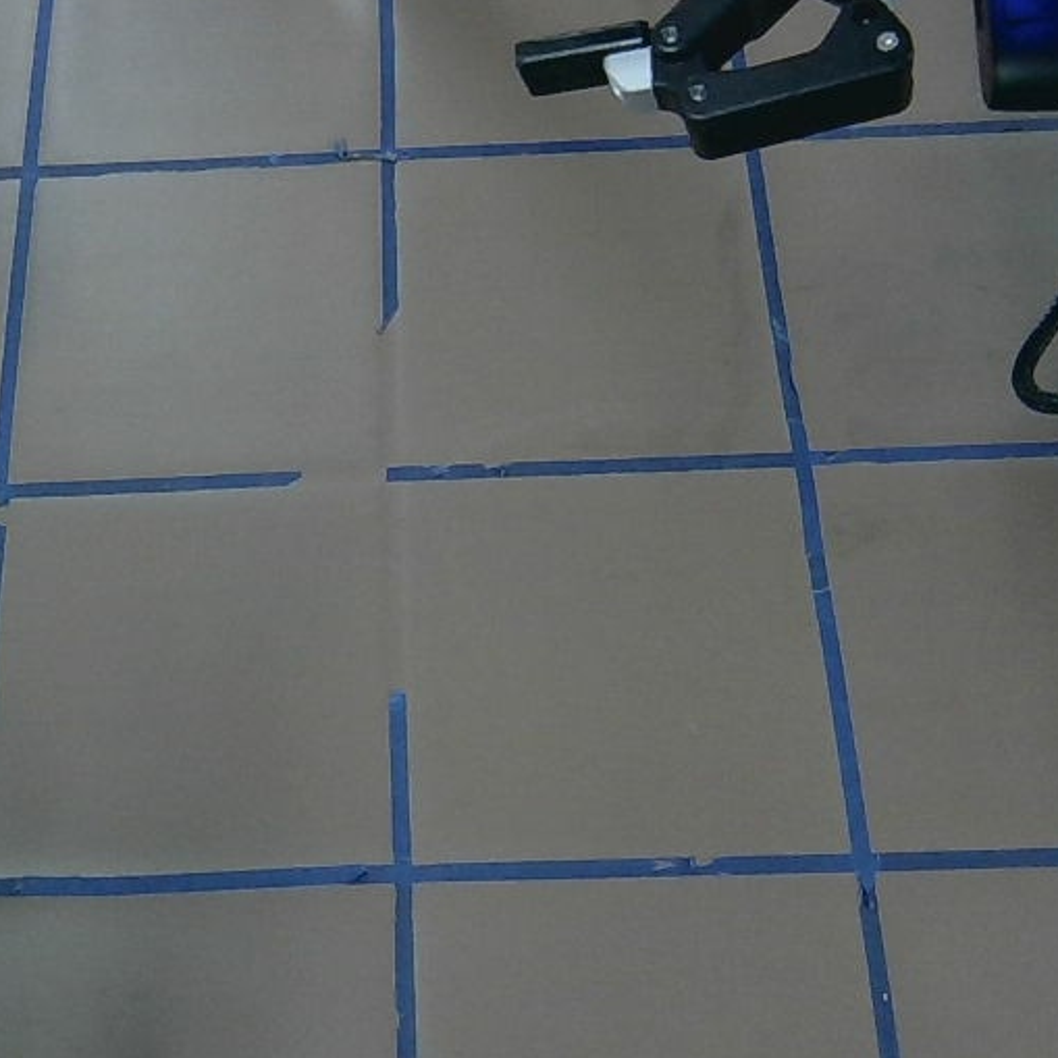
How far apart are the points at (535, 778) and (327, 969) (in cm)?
15.2
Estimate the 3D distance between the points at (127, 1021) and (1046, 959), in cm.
47.7
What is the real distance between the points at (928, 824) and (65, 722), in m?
0.479
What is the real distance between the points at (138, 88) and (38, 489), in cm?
30.9
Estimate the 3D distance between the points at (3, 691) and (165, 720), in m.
0.097
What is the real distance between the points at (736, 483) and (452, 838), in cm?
27.2
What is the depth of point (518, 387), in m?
0.905
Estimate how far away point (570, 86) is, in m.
0.405
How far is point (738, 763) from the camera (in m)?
0.800
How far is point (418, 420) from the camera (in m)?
0.899
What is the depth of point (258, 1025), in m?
0.759
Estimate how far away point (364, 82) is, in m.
1.005
